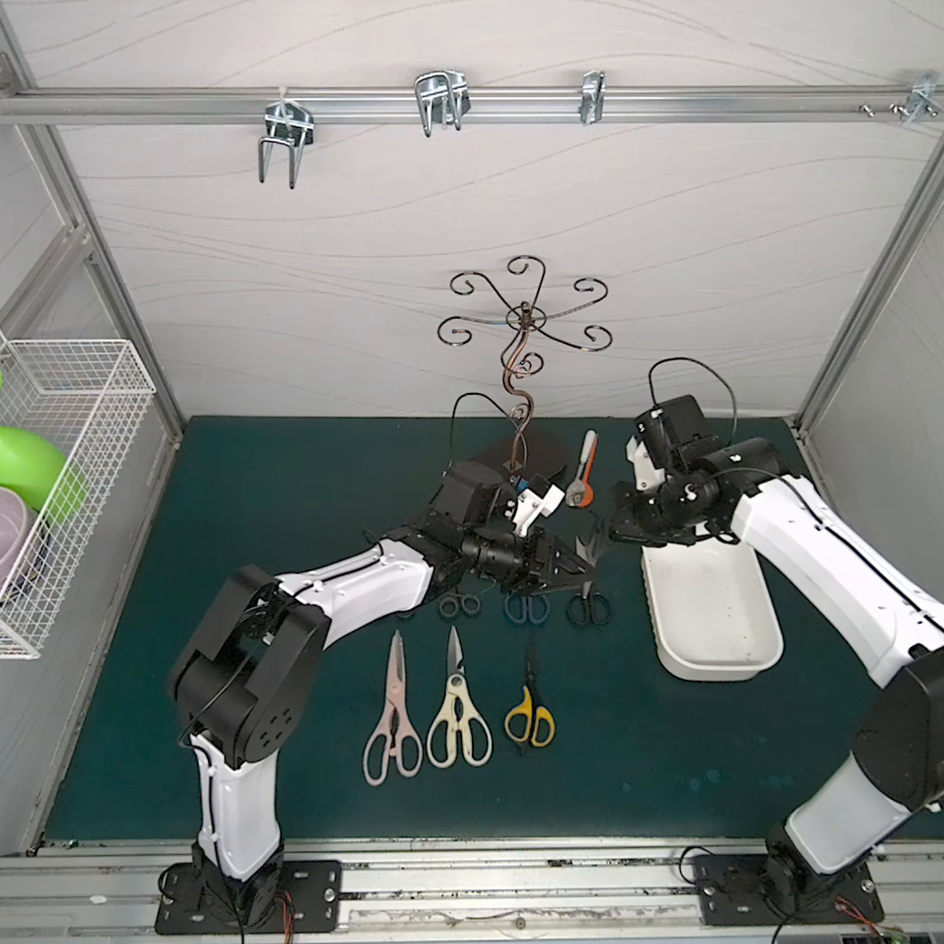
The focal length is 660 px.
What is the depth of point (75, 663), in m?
0.946
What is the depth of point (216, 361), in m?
1.163
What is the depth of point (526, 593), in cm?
79.2
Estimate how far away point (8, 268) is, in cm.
81.8
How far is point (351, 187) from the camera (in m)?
0.937
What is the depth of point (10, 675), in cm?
83.3
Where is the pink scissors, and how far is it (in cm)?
(399, 740), 86.4 cm
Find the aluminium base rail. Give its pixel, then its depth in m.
(447, 894), 0.766 m
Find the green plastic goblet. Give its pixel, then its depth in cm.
(54, 486), 62.7 cm
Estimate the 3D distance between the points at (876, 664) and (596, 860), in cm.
46.6
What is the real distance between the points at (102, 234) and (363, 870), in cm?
93.5
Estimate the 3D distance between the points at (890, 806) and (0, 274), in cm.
107.0
